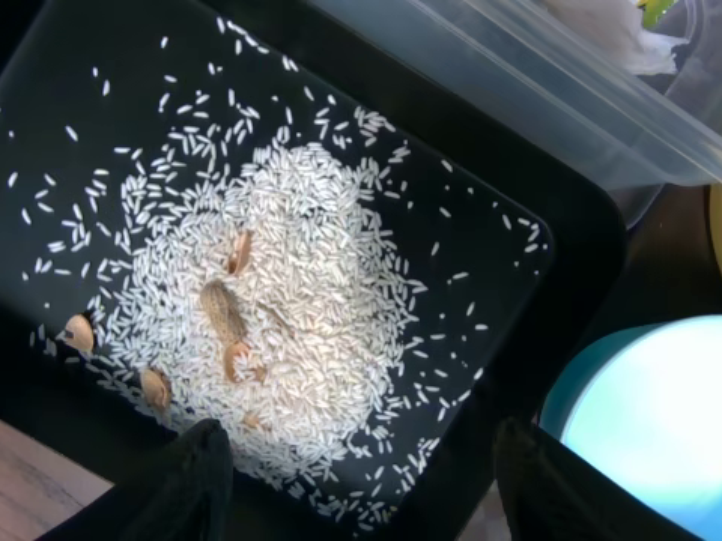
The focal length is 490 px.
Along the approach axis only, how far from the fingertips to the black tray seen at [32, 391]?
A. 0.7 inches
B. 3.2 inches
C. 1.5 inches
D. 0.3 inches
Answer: B
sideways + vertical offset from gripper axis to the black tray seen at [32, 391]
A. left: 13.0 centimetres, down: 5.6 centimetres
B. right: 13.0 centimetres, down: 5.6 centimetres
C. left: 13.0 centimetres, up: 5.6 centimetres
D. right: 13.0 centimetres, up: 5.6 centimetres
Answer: A
